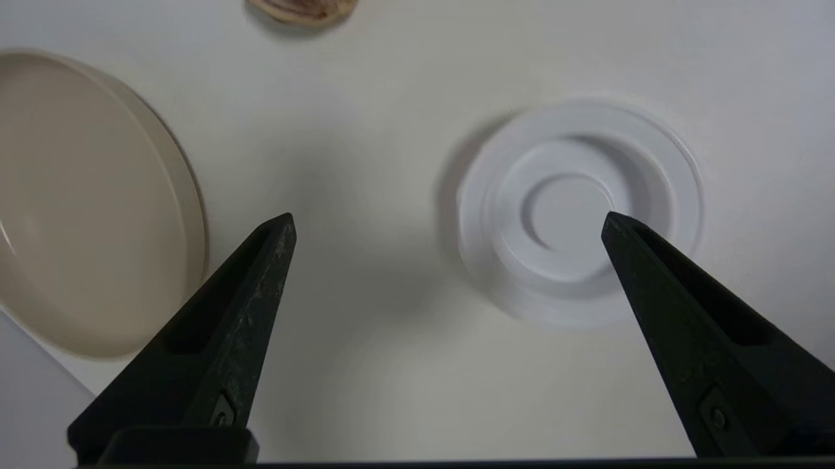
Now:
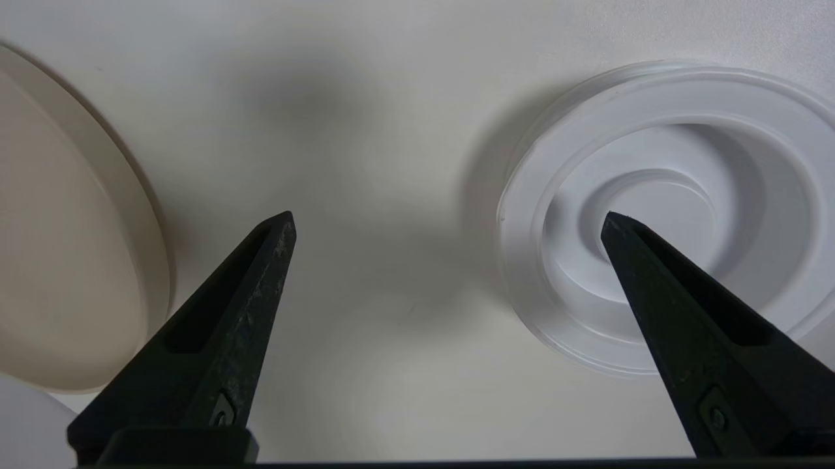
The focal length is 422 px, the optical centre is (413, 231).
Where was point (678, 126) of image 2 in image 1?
[581, 140]
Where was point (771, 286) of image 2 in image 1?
hidden
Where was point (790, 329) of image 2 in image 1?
hidden
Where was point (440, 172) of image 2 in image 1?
[418, 181]
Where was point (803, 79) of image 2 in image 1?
[667, 113]
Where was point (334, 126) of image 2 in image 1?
[340, 146]
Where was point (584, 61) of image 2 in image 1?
[520, 99]
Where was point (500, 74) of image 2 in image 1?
[462, 108]
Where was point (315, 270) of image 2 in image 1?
[319, 264]
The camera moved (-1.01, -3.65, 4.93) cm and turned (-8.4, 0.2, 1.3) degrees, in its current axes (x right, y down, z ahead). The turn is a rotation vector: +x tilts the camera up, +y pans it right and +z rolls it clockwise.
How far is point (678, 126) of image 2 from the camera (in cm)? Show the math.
Match in image 1: (581, 140)
Lens distortion: small
Corrected for the turn = (581, 140) rotated by (8.4, -0.2, -1.3) degrees = (584, 69)
Shift in x = 584 − 678 = -94 px
Pixels from centre = 584 − 413 = 171 px
Depth = (focal length × move right − pixels from centre × move ahead) ÷ shift = (422 × (-1.01) − 171 × 4.93) ÷ (-94) = (-426.22 − 843.03) ÷ (-94) = -1269.25 ÷ (-94) = 13.5 cm
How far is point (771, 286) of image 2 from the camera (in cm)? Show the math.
Match in image 1: hidden, so can't triangulate
Depth ≈ 13.2 cm
